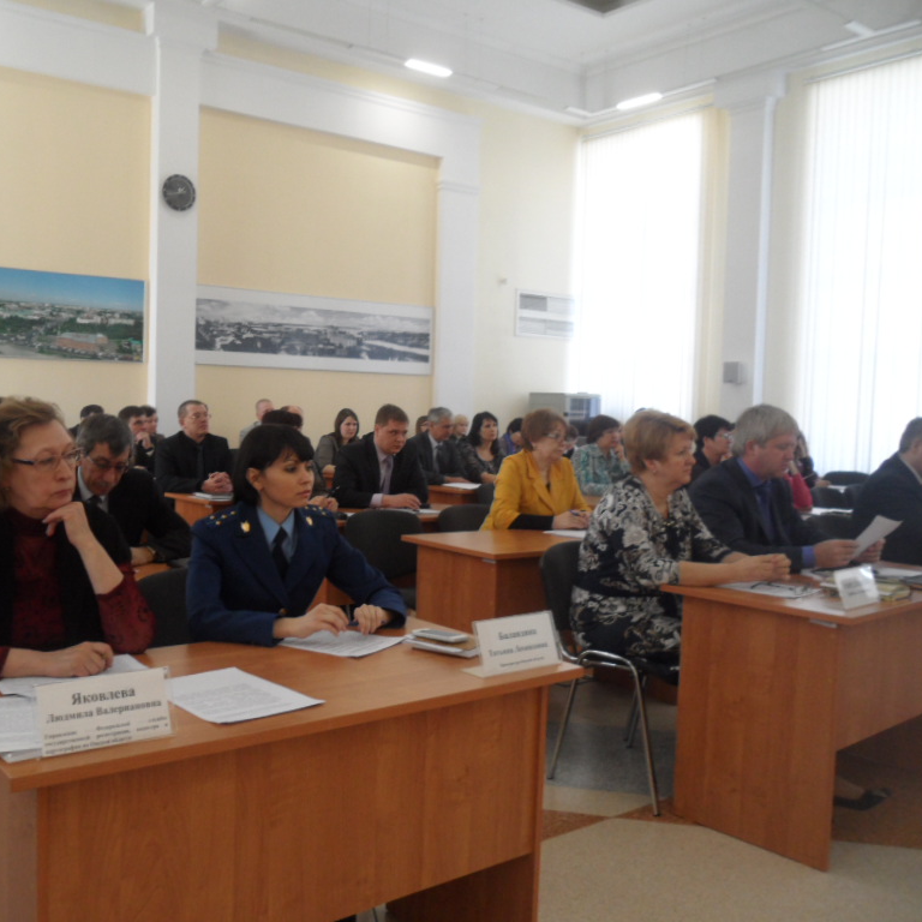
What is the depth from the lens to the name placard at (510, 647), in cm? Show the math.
Opposite edges: (469, 671), (561, 657)
True size across the line of sight: about 19.7 cm
Apparent size = sqrt((561 - 469)^2 + (671 - 657)^2) = 93 px
Focal length: about 960 px
Distance from the camera = focal length * true size / apparent size = 960 * 19.7 / 93 = 203.4 cm
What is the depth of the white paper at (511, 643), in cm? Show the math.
Opposite edges: (471, 671), (562, 657)
True size across the line of sight: about 19.6 cm
Apparent size = sqrt((562 - 471)^2 + (671 - 657)^2) = 92 px
Distance from the camera = focal length * true size / apparent size = 960 * 19.6 / 92 = 204.5 cm
